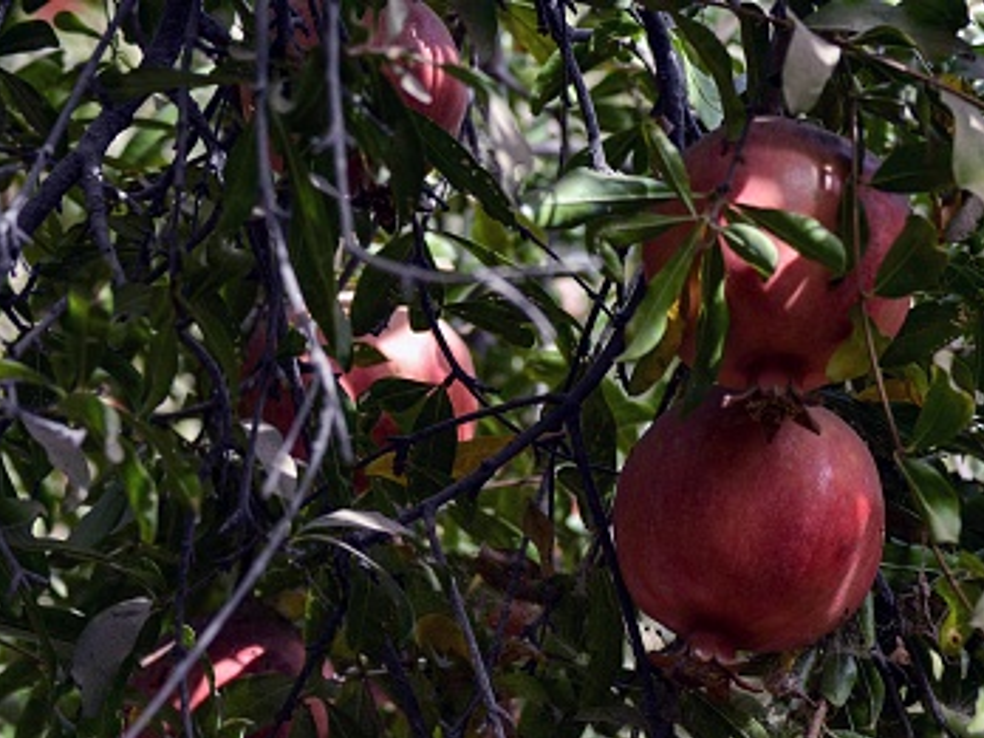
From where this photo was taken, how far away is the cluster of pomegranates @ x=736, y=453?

That's 101.6 cm.

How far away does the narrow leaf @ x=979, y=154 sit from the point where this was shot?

Around 96.4 cm.

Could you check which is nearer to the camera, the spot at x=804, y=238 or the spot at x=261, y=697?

That's the spot at x=804, y=238.

